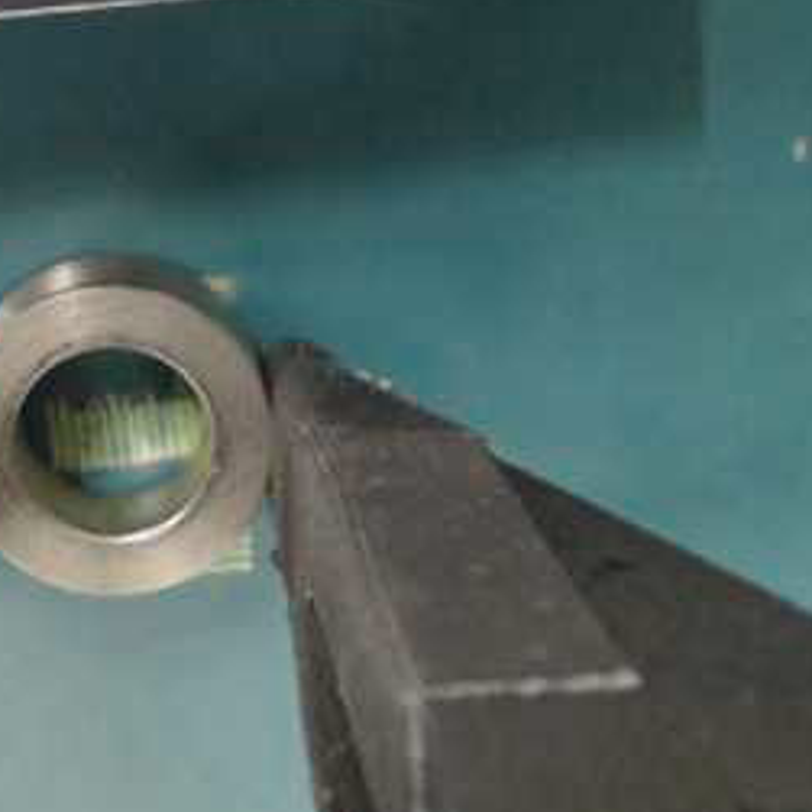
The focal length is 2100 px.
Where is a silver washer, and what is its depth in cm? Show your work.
Location: (147, 308)
Opposite edges: (113, 257), (113, 593)
Size in the image = 593 - 257 = 336 px
Real size ~ 2.6 cm
Depth = focal length * real size / size in the image = 2100 * 2.6 / 336 = 16.2 cm
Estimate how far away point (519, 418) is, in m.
0.17
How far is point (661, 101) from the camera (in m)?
0.16
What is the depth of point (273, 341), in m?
0.17
